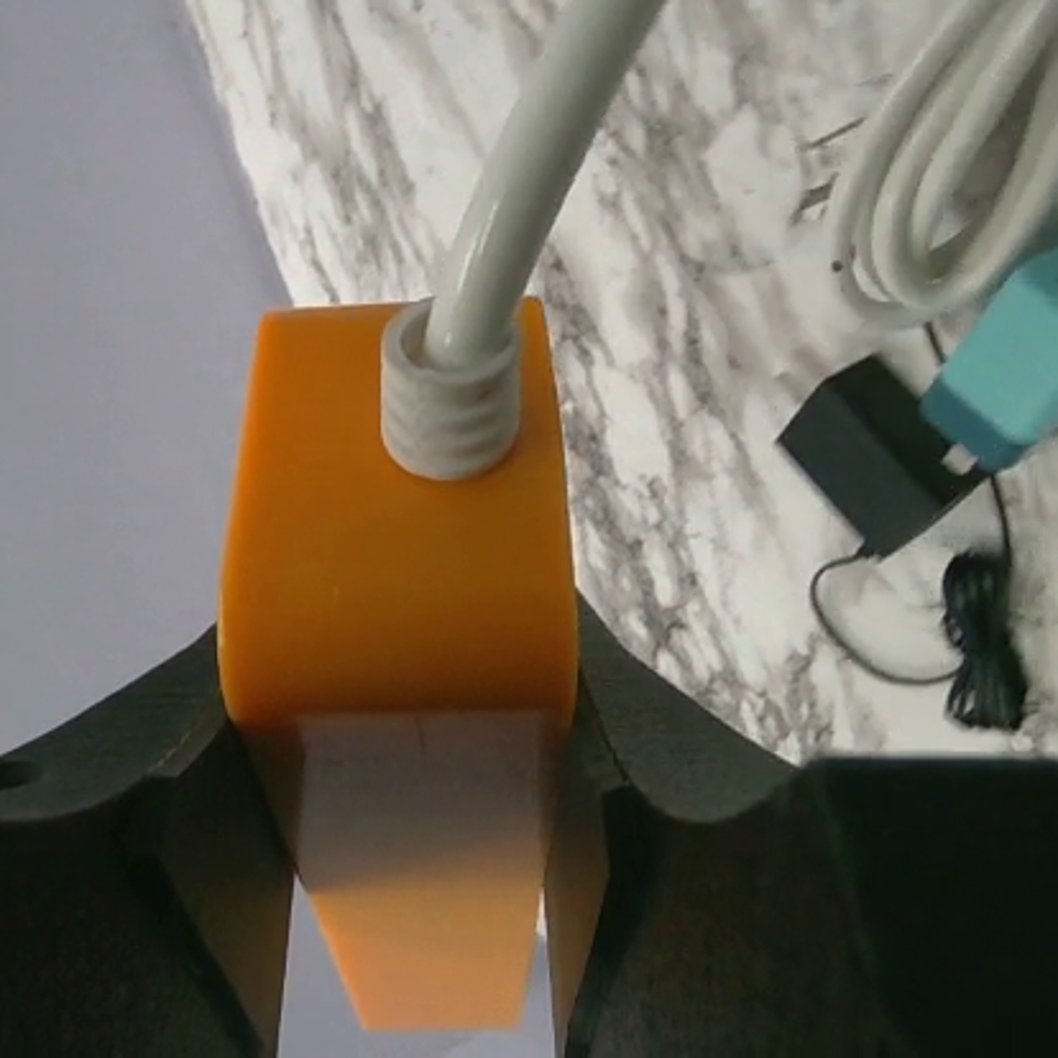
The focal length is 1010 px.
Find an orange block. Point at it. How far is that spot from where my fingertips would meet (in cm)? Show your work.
Where the fingertips would meet: at (425, 584), depth ~ 14.9 cm
Orange block: at (397, 609), depth ~ 8.7 cm
Forward = object depth - fingertip depth = 8.7 - 14.9 = -6.2 cm
Right of the fingertips ~ 0.0 cm
Down from the fingertips ~ -0.6 cm
Total distance = sqrt(forward**2 + right**2 + down**2) = sqrt((-6.2)**2 + 0.0**2 + (-0.6)**2) = 6.2 cm
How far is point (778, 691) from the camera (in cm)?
40.6
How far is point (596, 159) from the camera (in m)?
0.370
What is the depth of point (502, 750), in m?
0.095
